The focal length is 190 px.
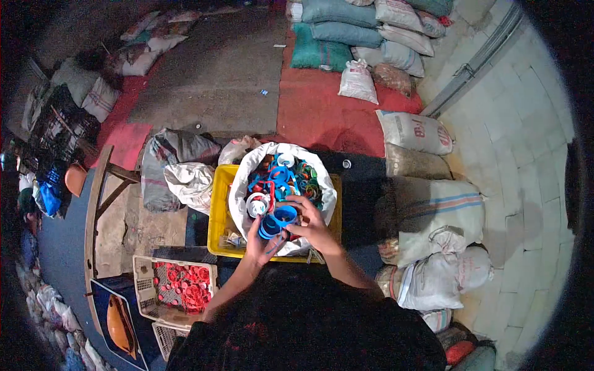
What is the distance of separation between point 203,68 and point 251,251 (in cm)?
226.5

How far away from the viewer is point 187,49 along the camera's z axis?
1756 millimetres

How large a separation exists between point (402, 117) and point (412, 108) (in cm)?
57.9

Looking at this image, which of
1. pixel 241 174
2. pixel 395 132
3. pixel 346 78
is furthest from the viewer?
pixel 346 78

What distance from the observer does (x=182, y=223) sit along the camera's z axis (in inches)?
52.50

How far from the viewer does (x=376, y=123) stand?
5.442ft

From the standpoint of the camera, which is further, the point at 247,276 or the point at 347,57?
the point at 347,57

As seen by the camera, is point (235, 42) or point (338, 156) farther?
point (235, 42)

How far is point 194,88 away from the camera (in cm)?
170.8

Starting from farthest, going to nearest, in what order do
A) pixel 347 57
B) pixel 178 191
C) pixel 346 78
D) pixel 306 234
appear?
pixel 347 57
pixel 346 78
pixel 178 191
pixel 306 234

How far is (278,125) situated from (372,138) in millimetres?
872

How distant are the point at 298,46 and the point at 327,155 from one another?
53.07 inches

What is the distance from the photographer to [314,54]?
1.708m

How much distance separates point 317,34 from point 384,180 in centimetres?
167.6

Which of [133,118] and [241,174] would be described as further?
[133,118]

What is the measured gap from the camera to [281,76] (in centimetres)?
180.7

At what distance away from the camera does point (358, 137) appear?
63.24 inches

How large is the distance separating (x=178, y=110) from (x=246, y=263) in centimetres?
183.2

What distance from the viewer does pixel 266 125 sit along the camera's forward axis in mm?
1642

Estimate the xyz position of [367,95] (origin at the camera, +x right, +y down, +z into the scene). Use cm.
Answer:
(77.6, -92.0, 165.3)

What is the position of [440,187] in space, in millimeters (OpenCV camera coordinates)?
(959, 6, 940)

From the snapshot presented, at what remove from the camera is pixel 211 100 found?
169.0 centimetres

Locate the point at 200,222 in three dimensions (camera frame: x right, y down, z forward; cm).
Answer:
(-70.3, 28.0, 134.8)
